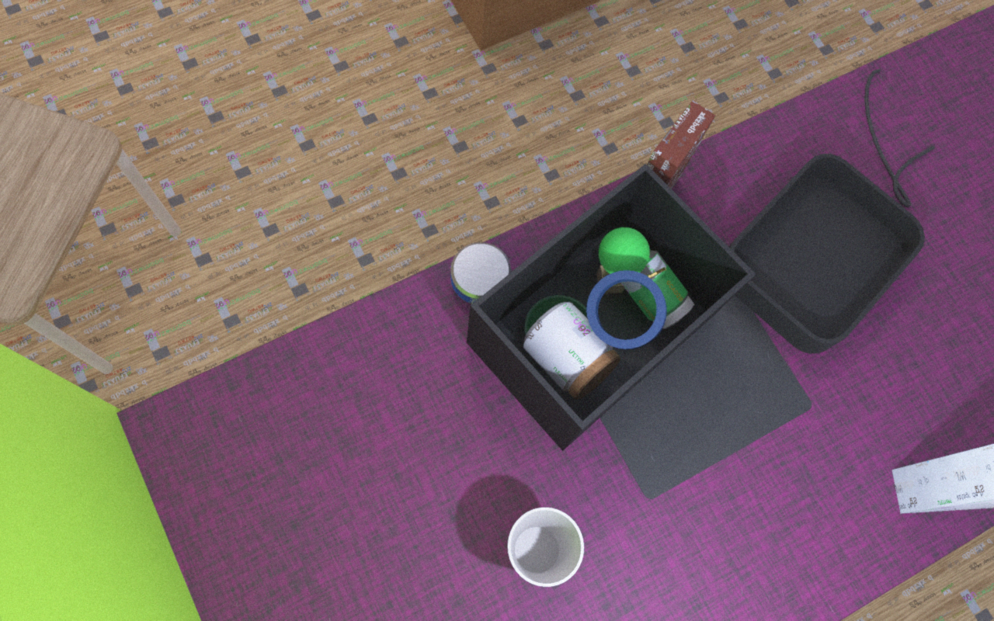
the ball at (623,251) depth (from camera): 111 cm
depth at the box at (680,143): 111 cm
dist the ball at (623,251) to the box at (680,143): 16 cm
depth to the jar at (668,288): 116 cm
